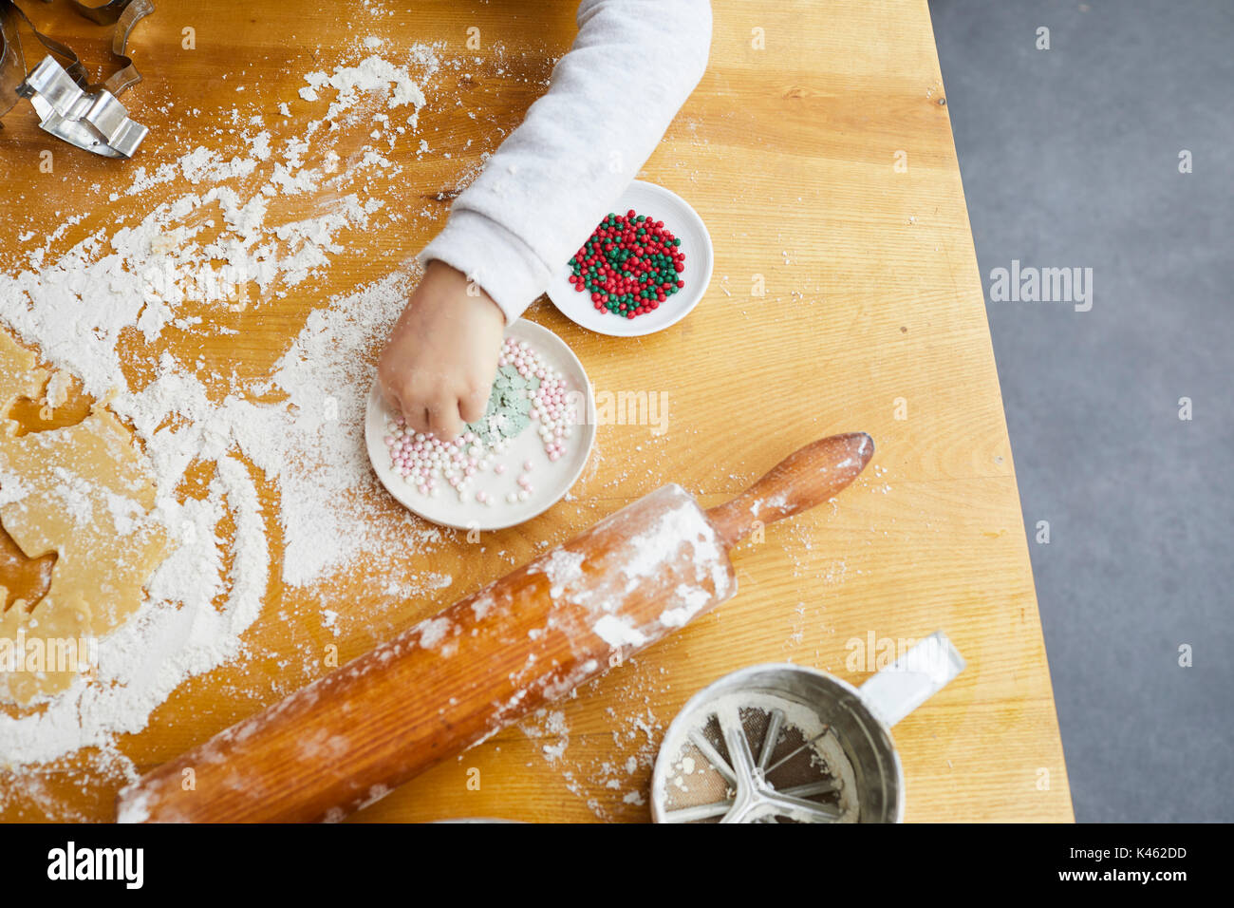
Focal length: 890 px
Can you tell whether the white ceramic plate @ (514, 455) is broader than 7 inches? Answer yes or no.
no
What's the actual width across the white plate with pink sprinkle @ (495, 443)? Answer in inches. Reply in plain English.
To grasp the white plate with pink sprinkle @ (495, 443), the gripper must open about 4.6 inches.
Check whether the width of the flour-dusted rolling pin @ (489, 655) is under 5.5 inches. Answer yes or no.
yes
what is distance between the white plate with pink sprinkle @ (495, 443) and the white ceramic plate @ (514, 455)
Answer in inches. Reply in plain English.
The segment joining the white plate with pink sprinkle @ (495, 443) and the white ceramic plate @ (514, 455) has a length of 0.5 inches.
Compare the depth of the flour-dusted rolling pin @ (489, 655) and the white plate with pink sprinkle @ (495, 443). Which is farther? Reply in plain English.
Checking the flour-dusted rolling pin @ (489, 655) against the white plate with pink sprinkle @ (495, 443), the farther from the camera turns out to be the white plate with pink sprinkle.
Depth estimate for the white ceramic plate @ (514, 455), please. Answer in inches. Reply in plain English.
The distance from the camera to the white ceramic plate @ (514, 455) is 18.6 inches.
